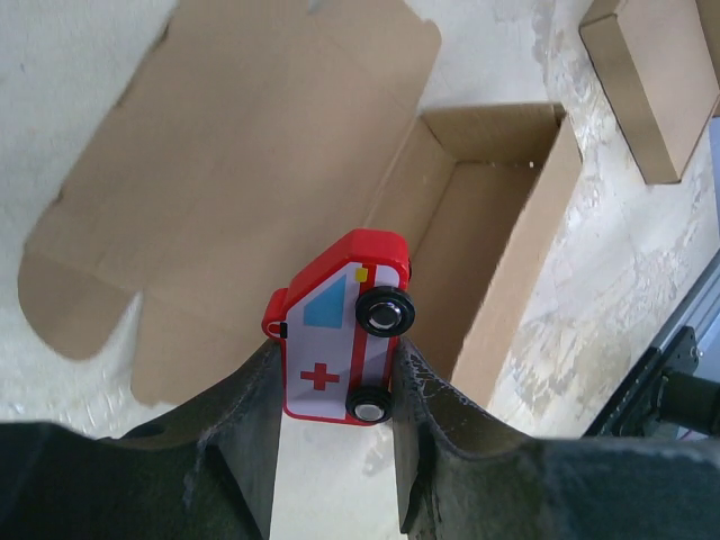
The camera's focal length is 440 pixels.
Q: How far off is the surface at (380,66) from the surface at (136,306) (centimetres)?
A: Estimated: 19.8 cm.
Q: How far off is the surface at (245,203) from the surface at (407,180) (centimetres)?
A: Estimated: 11.3 cm.
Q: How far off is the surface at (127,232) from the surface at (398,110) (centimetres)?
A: Estimated: 17.8 cm.
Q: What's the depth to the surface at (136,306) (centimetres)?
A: Maybe 21.1 cm.
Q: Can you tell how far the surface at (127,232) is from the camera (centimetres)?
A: Close to 20.5 cm.
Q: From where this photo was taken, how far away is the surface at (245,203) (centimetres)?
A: The camera is 23.5 cm from the surface at (245,203).
